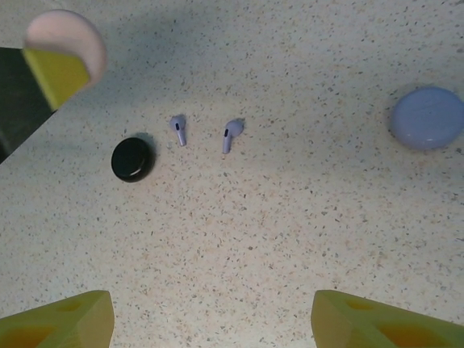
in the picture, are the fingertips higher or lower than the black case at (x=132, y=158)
In the picture, the fingertips appear lower than the black case at (x=132, y=158).

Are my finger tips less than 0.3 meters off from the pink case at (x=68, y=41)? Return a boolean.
true

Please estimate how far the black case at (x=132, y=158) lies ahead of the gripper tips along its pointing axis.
Something like 0.243 meters.

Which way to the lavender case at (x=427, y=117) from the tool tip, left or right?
I'm going with right.

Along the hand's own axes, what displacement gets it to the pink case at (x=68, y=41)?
Move 0.090 meters left, 0.069 meters up and 0.151 meters forward.

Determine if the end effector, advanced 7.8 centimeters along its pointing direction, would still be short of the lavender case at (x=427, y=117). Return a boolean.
true

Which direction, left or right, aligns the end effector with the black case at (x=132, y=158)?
left

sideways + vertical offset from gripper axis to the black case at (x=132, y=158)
It's 0.080 meters left and 0.045 meters down.

